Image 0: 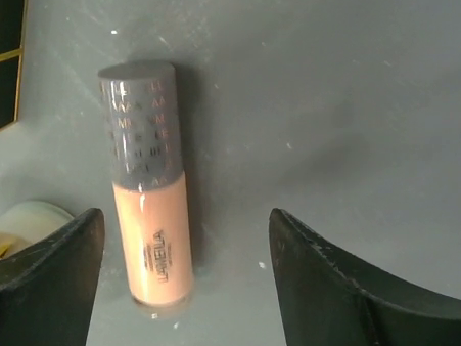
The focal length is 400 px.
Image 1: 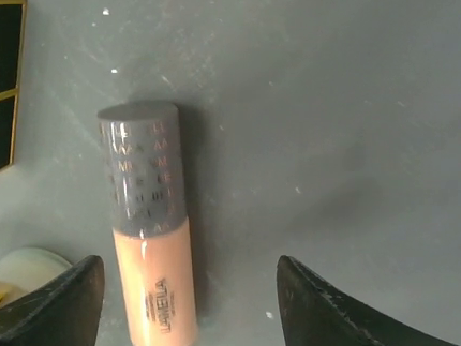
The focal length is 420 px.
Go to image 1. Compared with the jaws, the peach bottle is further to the left in the image.
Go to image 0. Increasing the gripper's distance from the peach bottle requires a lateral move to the right.
